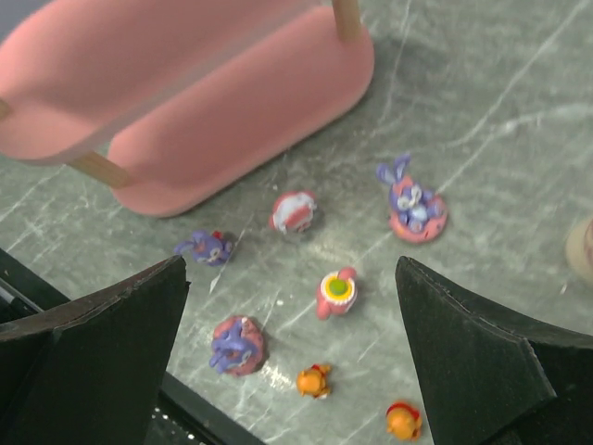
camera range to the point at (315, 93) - 45.7 centimeters
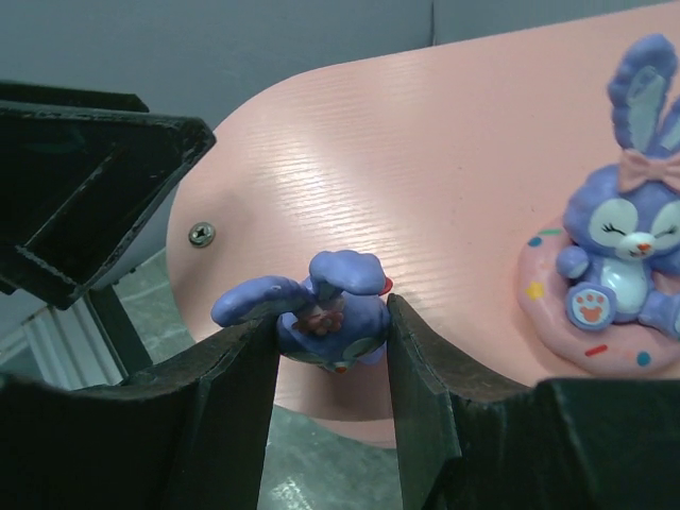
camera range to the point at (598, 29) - 21.2 centimeters
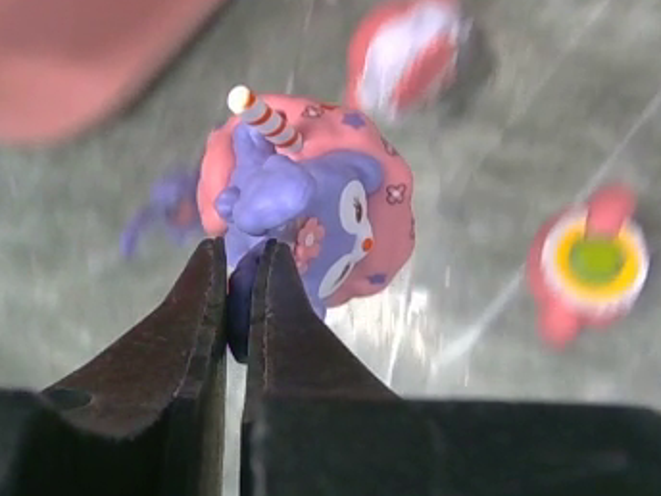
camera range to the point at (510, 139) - 31.7 centimeters
